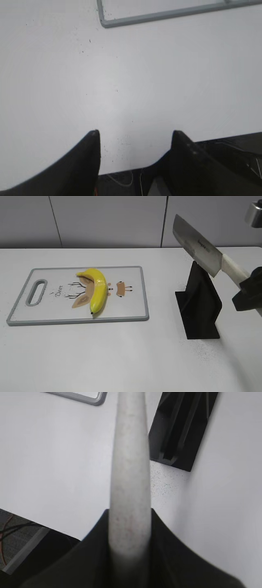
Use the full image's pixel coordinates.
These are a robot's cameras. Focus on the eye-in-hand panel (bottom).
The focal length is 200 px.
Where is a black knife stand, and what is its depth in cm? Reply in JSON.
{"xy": [180, 428], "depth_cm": 18.7}
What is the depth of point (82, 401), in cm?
32.7
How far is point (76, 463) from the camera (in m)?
0.33
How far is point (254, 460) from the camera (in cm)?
29.4
